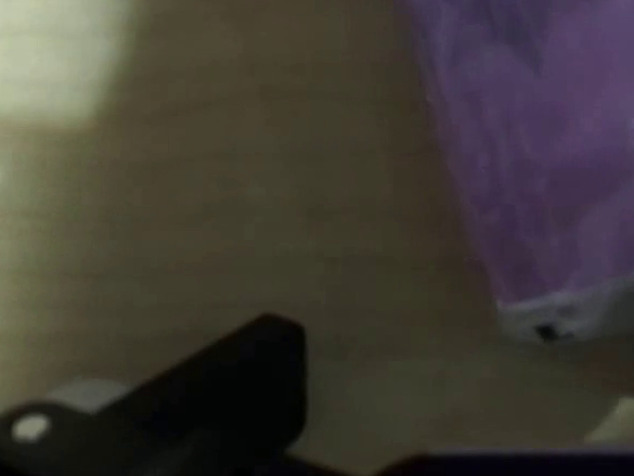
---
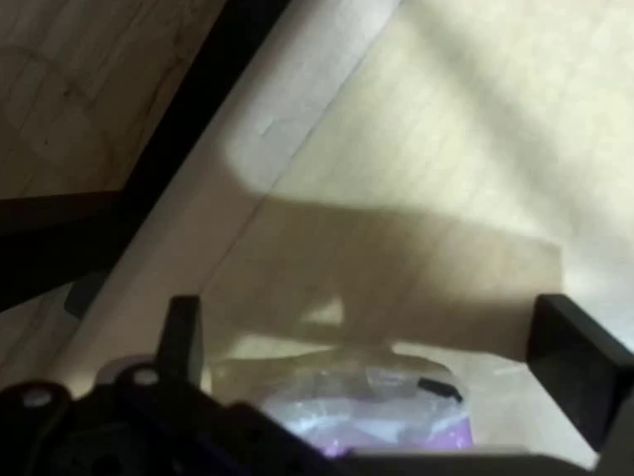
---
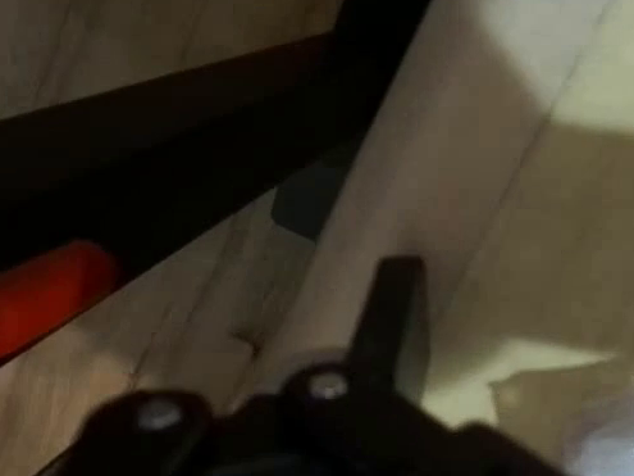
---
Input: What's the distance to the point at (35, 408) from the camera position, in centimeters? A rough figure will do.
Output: 109 cm.
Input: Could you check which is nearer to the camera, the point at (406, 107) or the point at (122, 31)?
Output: The point at (406, 107).
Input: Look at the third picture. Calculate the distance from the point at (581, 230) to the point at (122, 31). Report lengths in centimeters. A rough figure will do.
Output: 81 cm.
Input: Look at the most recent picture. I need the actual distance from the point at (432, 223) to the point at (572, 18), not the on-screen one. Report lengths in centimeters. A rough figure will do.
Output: 4 cm.
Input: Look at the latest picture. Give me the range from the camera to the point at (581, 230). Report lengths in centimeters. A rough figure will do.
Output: 14 cm.
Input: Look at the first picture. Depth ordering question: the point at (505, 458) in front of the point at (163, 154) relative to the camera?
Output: Yes.
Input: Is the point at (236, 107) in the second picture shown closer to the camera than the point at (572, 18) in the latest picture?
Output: No.
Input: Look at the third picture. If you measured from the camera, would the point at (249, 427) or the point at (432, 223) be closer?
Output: The point at (249, 427).
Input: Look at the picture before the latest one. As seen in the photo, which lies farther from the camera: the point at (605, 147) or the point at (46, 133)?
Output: The point at (46, 133).
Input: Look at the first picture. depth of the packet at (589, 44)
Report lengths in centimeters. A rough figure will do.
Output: 11 cm.
